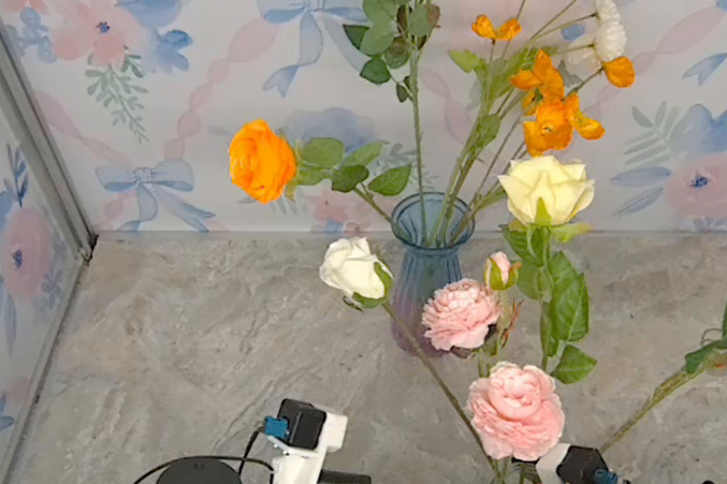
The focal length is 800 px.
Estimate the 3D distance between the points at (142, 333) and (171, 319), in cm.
4.4
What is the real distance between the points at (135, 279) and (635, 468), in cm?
75.5
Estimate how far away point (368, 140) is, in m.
1.136
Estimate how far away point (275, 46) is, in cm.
102.5
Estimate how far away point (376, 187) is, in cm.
84.1
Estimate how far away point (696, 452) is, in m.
1.007
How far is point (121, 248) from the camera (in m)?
1.232
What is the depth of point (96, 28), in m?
1.003
